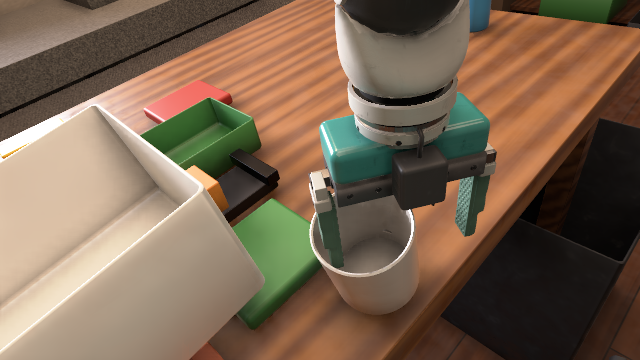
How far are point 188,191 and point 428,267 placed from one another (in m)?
0.25

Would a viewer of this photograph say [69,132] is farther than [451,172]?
Yes

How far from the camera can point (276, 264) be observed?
431 mm

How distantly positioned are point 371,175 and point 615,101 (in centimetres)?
193.8

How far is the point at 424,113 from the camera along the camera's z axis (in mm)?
237

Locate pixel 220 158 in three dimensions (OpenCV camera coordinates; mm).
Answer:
(-145, -31, 588)

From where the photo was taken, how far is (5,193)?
0.38m

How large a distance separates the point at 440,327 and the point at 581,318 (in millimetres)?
422

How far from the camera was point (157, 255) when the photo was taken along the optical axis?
268 millimetres

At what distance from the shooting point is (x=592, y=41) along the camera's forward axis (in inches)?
28.18

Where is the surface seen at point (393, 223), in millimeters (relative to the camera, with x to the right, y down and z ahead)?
(73, 43, 398)

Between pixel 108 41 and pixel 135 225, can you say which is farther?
pixel 108 41

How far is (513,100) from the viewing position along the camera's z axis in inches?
24.47

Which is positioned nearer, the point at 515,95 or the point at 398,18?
the point at 398,18

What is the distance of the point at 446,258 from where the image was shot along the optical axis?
427 millimetres

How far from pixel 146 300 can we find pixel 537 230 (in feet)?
2.17

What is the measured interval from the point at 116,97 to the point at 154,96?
9.8 cm

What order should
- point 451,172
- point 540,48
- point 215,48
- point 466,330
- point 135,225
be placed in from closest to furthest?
point 451,172 < point 135,225 < point 540,48 < point 215,48 < point 466,330

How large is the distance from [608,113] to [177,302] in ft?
6.36

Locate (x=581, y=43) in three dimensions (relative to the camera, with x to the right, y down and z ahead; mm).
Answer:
(465, -243, 717)

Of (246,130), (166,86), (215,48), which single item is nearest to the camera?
(246,130)

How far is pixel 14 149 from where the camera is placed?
2.399 ft

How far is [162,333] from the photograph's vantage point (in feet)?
0.98
